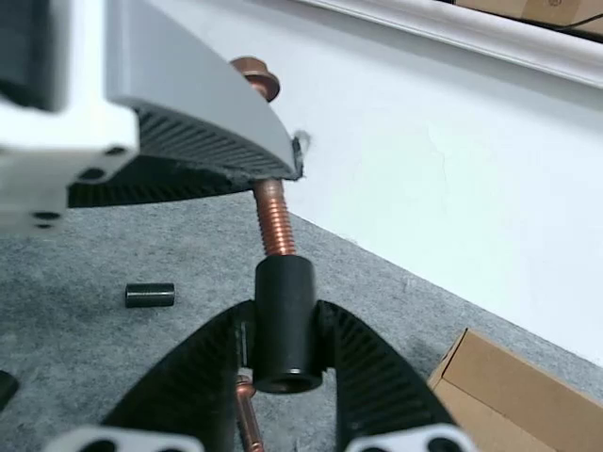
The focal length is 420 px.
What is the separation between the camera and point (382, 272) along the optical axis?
1.557 feet

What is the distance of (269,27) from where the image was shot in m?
0.498

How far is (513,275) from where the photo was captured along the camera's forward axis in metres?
0.441

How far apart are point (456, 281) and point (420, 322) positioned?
0.091 m

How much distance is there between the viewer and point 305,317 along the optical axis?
4.64 inches

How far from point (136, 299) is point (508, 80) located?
378mm

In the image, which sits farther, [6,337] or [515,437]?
[515,437]

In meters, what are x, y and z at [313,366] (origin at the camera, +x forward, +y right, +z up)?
(0.112, 0.000, -0.037)

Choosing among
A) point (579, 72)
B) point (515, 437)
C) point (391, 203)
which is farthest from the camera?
point (391, 203)

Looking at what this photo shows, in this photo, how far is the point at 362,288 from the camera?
0.431m

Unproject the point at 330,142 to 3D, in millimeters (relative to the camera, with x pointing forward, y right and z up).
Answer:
(499, 21, 99)

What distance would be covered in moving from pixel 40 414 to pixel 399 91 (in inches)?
15.98

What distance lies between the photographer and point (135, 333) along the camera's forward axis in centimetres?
29.0

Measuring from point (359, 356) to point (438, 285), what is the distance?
0.404m

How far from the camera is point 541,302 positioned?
435mm

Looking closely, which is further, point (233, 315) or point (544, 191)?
point (544, 191)

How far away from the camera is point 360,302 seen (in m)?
0.407

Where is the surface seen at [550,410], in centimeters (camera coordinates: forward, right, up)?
(30.0, 16.8, -13.0)

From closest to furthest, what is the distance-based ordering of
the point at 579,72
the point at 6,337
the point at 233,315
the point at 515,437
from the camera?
the point at 233,315 < the point at 6,337 < the point at 515,437 < the point at 579,72

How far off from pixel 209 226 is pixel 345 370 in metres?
0.385

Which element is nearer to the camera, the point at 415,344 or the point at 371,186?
the point at 415,344

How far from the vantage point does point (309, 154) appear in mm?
515

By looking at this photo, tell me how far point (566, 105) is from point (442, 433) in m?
0.399
